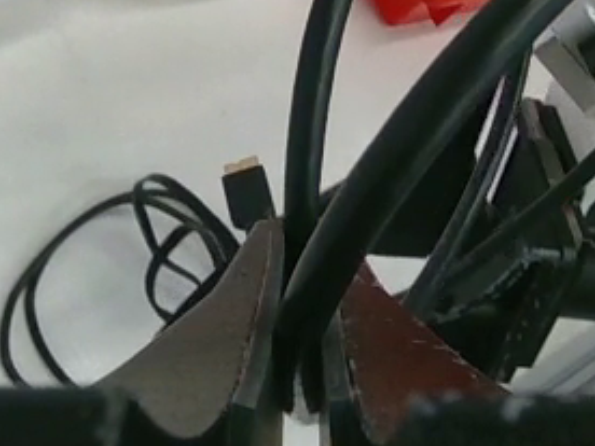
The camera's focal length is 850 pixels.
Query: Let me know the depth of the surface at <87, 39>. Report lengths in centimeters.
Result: It's about 56.4 centimeters away.
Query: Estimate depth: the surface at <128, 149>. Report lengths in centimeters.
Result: About 55.4 centimeters from the camera.
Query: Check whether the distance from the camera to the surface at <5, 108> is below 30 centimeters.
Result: no
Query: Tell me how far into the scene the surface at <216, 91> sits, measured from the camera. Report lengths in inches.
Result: Estimated at 23.4 inches.
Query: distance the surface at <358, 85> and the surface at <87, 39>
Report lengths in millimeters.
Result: Estimated: 207 millimeters.
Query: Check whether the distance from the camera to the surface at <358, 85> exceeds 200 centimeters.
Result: no
